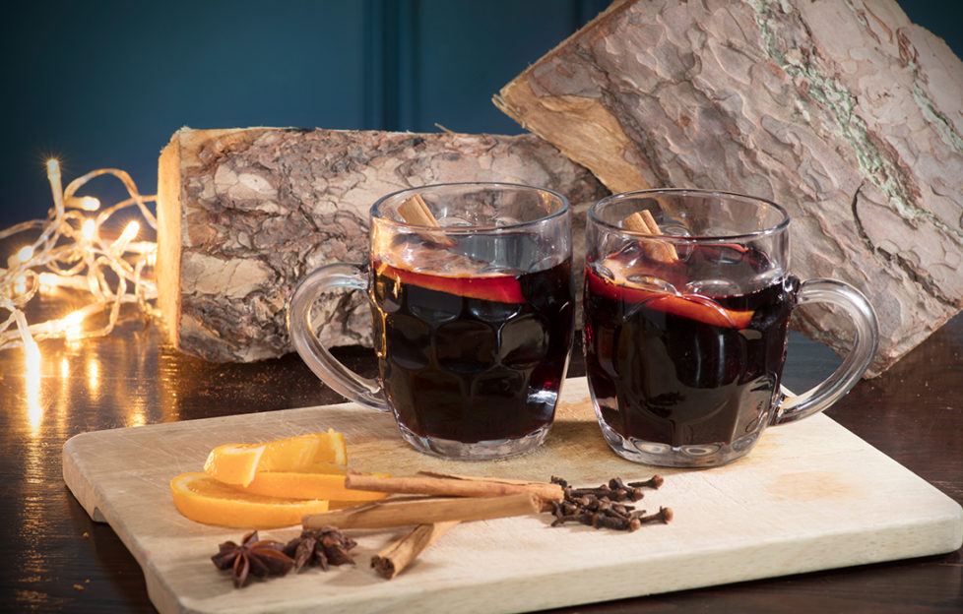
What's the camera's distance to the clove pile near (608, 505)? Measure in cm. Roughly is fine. 63cm
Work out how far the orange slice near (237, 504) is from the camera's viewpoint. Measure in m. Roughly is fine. 0.63m
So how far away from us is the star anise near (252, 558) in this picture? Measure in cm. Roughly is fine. 59cm
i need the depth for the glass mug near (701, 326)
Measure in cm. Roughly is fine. 65cm
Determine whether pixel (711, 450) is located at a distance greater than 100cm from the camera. no
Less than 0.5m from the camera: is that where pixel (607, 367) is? no
